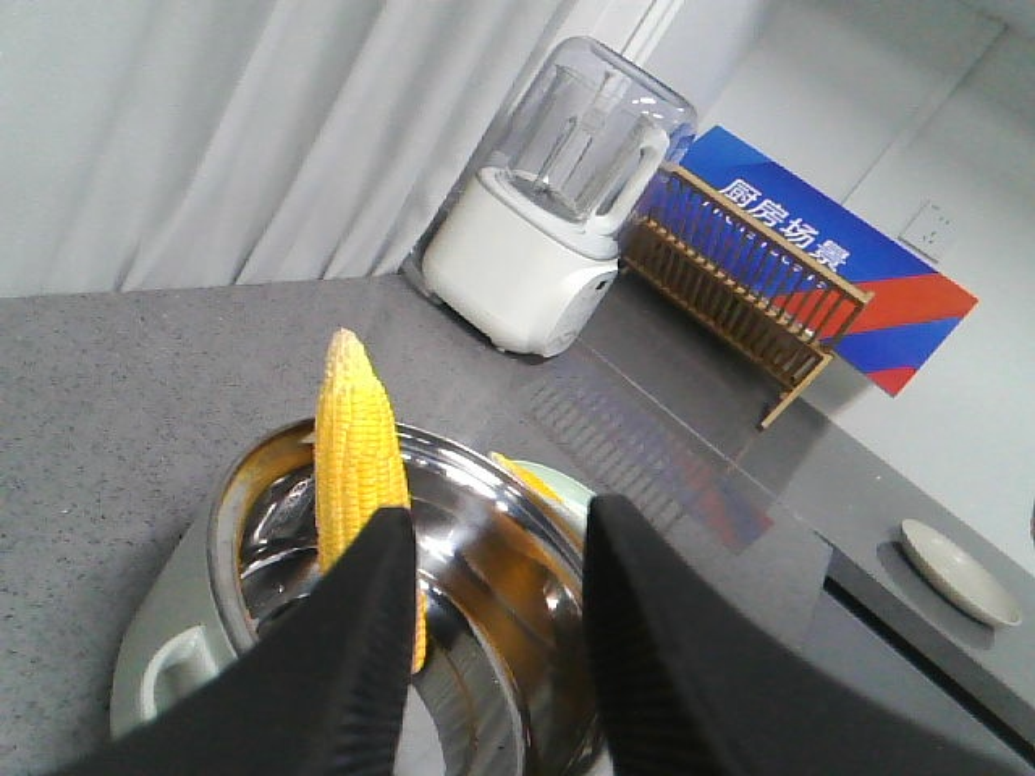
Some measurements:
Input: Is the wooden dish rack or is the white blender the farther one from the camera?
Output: wooden dish rack
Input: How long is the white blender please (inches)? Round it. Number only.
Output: 14
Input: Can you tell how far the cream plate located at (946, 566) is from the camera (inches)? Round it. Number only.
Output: 46
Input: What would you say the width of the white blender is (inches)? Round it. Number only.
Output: 8
